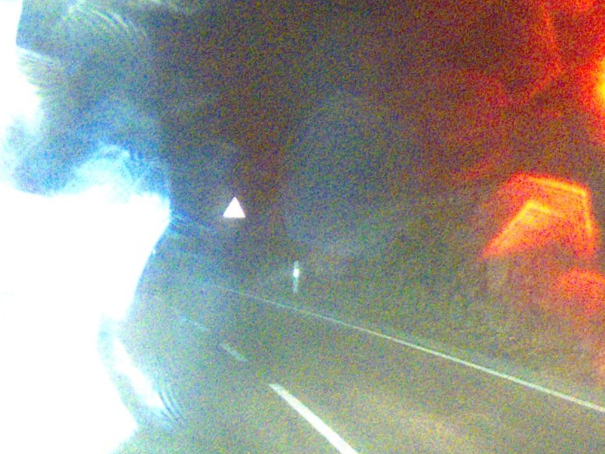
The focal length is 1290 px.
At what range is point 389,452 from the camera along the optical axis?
9762mm

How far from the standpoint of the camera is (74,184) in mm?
31630

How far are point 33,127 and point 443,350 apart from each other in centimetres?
1503

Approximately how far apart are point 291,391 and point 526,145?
19.3 metres

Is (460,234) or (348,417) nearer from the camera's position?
(348,417)

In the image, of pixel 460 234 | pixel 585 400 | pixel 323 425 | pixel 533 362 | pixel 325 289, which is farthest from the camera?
pixel 325 289

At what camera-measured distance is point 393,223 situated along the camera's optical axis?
28.7 metres

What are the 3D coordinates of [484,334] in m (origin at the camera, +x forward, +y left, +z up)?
(20.69, -2.86, -1.63)

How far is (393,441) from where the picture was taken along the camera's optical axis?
10.6 metres

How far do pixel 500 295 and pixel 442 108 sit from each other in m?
17.6

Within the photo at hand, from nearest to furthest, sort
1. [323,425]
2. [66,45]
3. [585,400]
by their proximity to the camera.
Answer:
[323,425] → [585,400] → [66,45]

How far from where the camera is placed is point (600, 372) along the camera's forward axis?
1520cm

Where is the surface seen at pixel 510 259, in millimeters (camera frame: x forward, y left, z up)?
(20918, -3300, -498)

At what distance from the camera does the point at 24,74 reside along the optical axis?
31.2m

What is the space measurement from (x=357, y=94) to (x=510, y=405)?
1202 inches

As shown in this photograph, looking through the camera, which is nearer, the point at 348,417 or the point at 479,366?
the point at 348,417

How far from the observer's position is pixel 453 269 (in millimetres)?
23844

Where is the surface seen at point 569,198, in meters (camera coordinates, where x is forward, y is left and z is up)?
(18.73, -3.77, 0.38)

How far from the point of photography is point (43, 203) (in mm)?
31408

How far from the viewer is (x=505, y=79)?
32469 millimetres

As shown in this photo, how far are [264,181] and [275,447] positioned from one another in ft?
133

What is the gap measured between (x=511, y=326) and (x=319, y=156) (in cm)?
3347

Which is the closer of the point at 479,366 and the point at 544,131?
the point at 479,366
